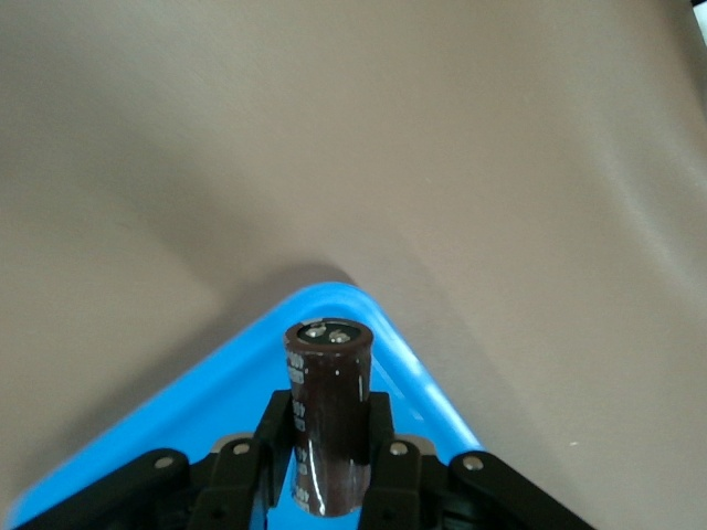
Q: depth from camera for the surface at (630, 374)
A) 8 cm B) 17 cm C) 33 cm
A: C
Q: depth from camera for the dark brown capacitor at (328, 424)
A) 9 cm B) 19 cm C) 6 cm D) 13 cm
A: D
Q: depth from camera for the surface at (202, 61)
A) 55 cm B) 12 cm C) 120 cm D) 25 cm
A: D
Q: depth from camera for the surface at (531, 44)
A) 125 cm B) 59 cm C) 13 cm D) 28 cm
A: D
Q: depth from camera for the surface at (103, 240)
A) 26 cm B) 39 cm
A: A
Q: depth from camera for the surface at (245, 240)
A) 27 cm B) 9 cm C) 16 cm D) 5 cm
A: A
